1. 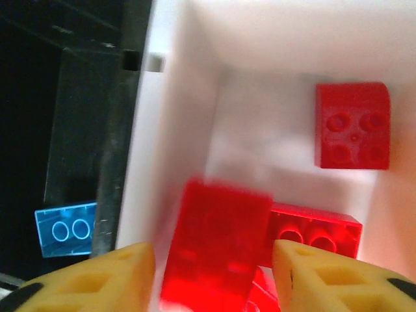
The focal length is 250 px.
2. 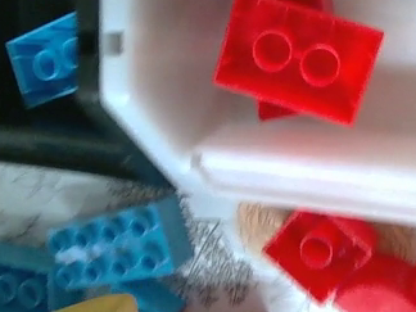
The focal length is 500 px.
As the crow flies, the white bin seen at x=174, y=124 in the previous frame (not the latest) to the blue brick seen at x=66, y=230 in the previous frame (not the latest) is 12 centimeters.
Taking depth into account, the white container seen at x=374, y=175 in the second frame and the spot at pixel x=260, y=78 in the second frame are 5 centimeters apart.
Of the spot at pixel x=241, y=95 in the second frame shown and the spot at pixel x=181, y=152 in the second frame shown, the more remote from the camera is the spot at pixel x=241, y=95 in the second frame shown.
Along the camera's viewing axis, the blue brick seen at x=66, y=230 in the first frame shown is 16 centimeters out.
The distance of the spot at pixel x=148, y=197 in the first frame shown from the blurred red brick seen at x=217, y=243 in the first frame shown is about 3 centimeters.
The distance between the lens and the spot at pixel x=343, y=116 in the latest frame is 15 centimeters.
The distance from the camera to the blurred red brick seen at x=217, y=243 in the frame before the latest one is 10 centimeters.
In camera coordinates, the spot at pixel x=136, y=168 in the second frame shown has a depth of 20 centimeters.
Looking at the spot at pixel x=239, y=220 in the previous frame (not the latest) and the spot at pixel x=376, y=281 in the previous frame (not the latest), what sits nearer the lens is the spot at pixel x=376, y=281 in the previous frame (not the latest).
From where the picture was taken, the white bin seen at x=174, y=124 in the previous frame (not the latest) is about 10 centimeters away.
